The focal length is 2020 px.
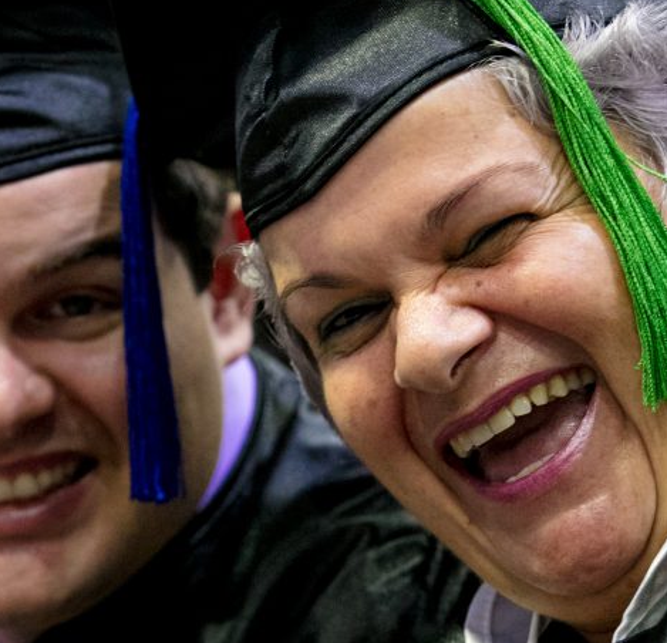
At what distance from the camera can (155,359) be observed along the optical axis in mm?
1825

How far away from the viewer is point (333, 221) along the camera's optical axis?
4.94 ft

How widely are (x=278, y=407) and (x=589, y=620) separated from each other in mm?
639

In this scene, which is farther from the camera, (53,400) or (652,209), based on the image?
(53,400)

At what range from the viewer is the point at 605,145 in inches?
56.8

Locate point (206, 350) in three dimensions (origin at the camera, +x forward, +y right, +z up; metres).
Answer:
(1.96, -0.12, -0.03)

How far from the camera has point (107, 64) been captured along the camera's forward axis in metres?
1.97

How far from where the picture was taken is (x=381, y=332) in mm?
1540

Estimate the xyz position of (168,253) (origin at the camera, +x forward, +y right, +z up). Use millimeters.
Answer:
(1932, -158, 65)

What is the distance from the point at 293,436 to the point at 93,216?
14.0 inches

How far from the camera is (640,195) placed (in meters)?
1.44

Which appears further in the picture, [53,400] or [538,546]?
[53,400]

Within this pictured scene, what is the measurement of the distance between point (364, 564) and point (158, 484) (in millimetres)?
223

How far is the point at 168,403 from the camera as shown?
6.04ft

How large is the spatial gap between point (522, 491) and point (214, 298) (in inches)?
24.3

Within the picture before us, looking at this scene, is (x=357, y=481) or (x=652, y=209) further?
(x=357, y=481)

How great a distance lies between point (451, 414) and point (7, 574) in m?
0.62

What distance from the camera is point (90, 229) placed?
1898 mm

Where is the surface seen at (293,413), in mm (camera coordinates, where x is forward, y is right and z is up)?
(2136, -42, -97)

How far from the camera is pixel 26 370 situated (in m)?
1.89

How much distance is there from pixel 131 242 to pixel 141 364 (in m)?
0.11
